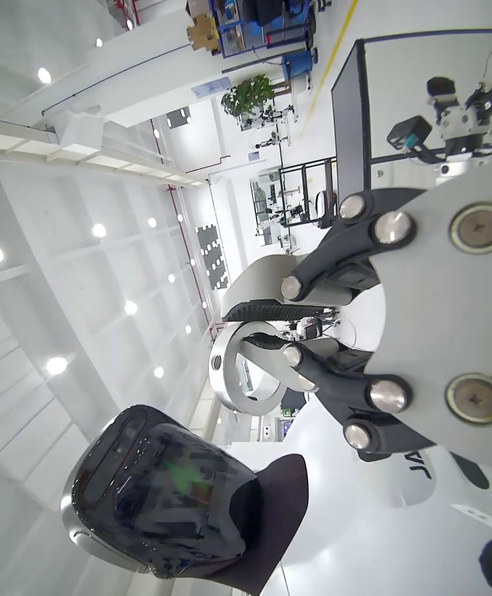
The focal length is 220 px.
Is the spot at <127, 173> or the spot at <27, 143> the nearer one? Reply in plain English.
The spot at <27, 143> is closest.
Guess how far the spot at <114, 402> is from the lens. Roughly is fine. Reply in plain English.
Roughly 364 centimetres from the viewpoint.
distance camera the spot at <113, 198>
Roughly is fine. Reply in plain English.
Approximately 448 centimetres.
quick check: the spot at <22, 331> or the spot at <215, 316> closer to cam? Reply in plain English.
the spot at <22, 331>
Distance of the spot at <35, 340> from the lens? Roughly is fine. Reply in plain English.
Approximately 292 centimetres.
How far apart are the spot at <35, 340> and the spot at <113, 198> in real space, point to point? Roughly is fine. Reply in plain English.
About 315 centimetres, straight-line.
